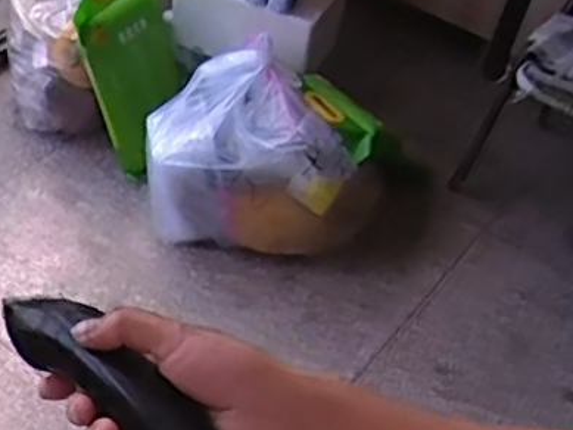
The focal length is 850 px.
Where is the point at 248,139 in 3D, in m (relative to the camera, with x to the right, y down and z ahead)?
(-0.073, -0.143, 1.609)

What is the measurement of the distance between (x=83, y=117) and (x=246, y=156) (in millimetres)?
479

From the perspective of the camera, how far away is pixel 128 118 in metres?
1.883

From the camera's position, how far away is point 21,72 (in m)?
1.927

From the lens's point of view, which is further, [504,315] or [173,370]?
[504,315]

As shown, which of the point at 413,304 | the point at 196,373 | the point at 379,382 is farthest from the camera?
the point at 413,304

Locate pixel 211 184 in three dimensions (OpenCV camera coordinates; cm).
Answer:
(-15.1, -6.0, 169.1)

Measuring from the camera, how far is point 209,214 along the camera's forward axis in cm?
174.7

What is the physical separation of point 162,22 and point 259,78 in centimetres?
34.4

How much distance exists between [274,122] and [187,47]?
44.1cm

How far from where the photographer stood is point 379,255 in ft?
5.988

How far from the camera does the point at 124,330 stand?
41.0cm

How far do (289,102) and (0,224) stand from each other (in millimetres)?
679

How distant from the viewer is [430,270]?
6.085ft

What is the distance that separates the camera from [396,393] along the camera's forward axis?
1646mm

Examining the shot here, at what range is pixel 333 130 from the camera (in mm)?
1689

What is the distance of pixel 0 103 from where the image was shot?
201.6 centimetres

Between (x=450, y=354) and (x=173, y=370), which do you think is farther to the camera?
(x=450, y=354)

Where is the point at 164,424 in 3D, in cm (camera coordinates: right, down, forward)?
(-5.8, 10.1, 39.9)

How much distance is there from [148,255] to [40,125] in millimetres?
458

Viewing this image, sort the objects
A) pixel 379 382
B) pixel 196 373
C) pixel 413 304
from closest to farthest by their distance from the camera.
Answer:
pixel 196 373, pixel 379 382, pixel 413 304

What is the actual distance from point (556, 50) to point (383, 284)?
62.7 centimetres

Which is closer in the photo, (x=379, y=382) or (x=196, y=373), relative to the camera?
(x=196, y=373)
